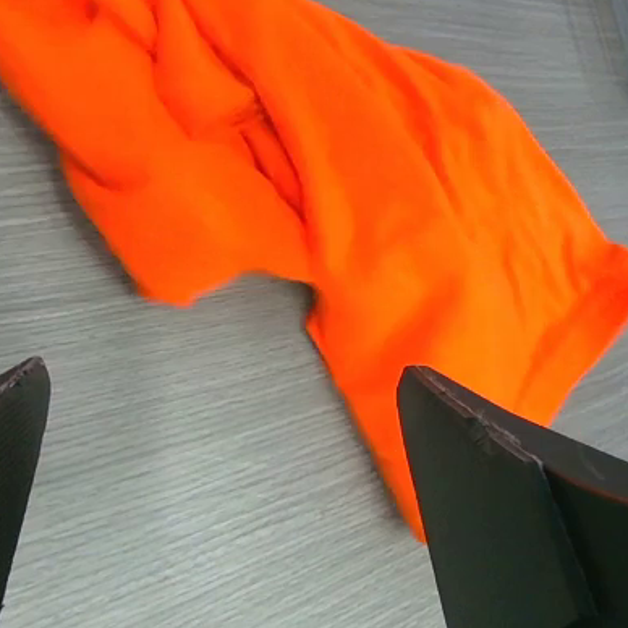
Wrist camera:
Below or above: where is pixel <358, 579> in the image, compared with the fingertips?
below

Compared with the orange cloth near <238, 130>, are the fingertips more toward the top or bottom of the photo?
bottom

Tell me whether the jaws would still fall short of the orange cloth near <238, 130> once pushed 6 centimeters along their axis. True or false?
true

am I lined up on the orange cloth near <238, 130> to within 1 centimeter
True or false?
false

